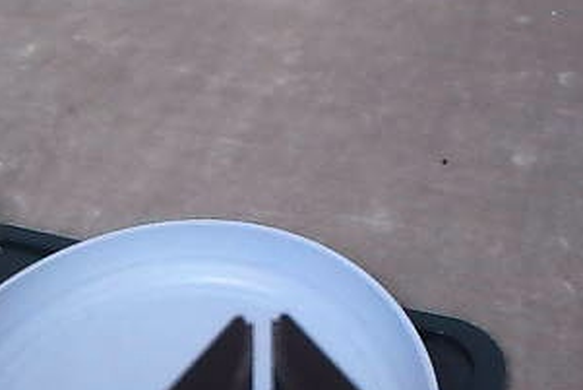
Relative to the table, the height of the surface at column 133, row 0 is 0 mm.
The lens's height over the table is 295 mm.
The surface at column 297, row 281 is 19 mm above the table.
